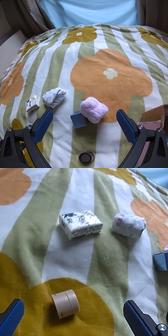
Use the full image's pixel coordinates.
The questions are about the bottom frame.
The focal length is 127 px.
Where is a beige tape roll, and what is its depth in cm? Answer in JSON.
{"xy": [65, 306], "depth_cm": 14.7}
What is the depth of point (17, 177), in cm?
23.9
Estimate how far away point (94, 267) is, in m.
0.200
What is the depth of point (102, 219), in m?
0.242
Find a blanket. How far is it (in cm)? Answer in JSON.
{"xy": [12, 226], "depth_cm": 19.0}
